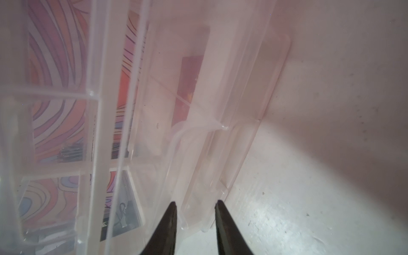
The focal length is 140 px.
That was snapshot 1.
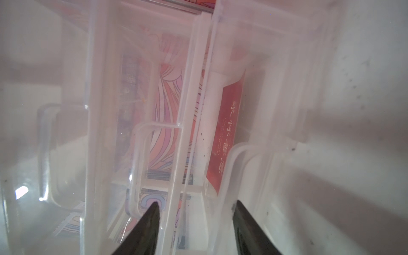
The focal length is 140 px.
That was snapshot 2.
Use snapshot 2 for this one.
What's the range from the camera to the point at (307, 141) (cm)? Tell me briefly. It's roughly 8.1 centimetres from the lens.
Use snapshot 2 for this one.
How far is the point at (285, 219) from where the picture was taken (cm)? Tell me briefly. Approximately 9.2 centimetres.
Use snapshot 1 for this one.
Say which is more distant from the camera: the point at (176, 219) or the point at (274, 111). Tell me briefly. The point at (274, 111) is further away.
